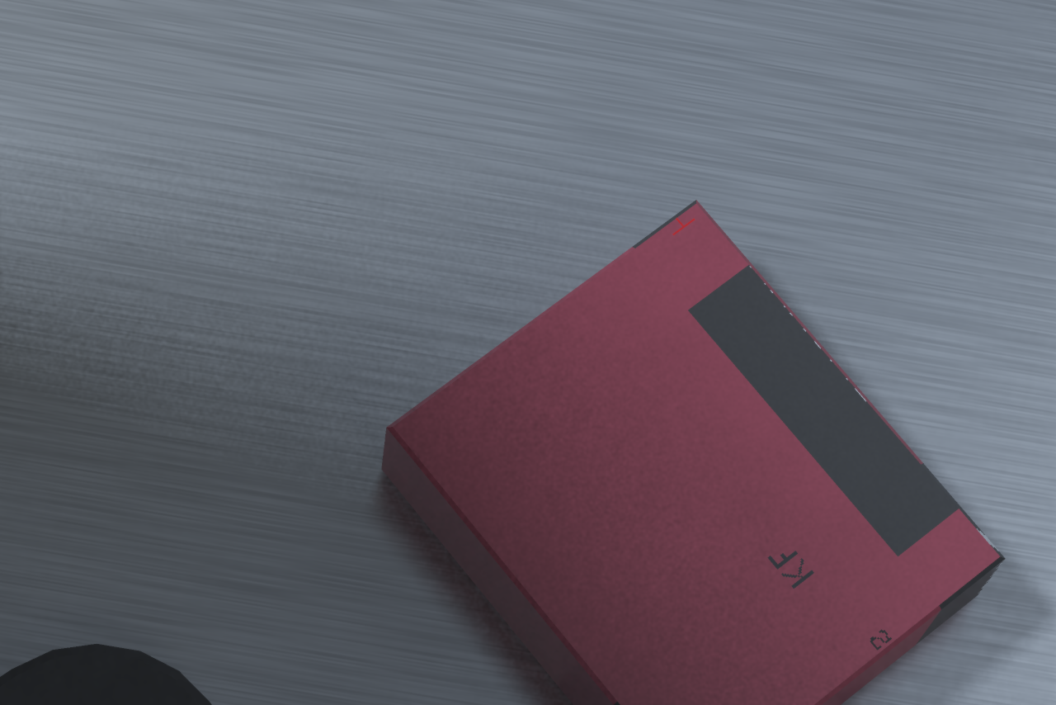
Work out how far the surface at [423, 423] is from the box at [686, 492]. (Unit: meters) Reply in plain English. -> Around 0.049 m.
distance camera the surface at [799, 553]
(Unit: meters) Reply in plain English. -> Maybe 0.608 m.
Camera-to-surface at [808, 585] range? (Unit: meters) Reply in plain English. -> That's 0.606 m.
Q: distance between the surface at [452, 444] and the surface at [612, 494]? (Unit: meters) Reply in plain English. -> It's about 0.030 m.
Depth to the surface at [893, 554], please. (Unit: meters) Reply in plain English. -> 0.609 m, roughly.
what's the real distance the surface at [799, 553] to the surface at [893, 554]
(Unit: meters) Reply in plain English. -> Roughly 0.017 m in a straight line.
